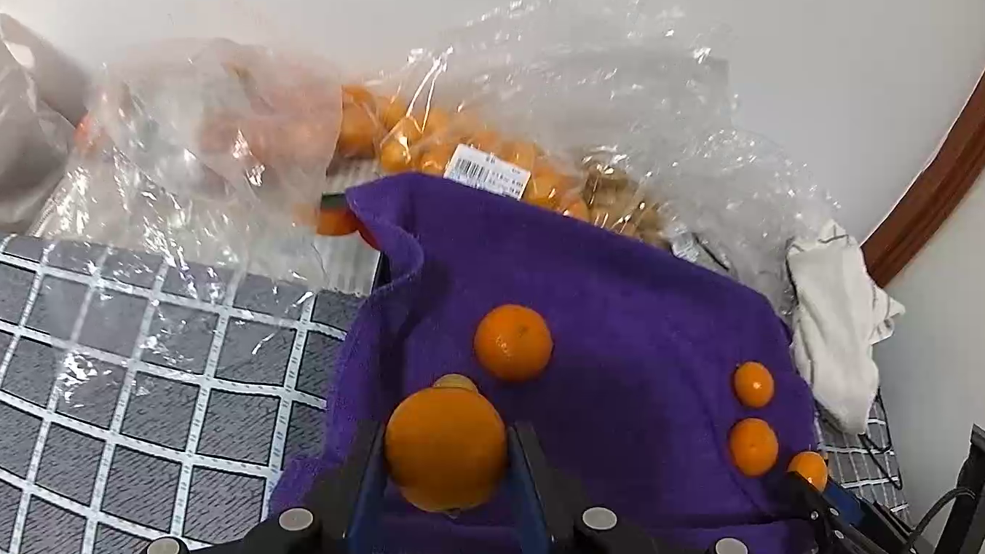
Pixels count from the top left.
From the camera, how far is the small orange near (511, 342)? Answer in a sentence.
The depth of the small orange near (511, 342) is 222 millimetres.
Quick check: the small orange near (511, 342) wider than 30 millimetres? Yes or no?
Yes.
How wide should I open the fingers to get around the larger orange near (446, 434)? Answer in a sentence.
The larger orange near (446, 434) is roughly 30 millimetres across.
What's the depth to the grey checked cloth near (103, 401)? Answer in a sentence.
Along the camera's viewing axis, the grey checked cloth near (103, 401) is 170 millimetres out.
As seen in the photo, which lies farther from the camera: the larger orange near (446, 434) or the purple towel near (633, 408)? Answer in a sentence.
Of the two, the larger orange near (446, 434) and the purple towel near (633, 408), the farther is the purple towel.
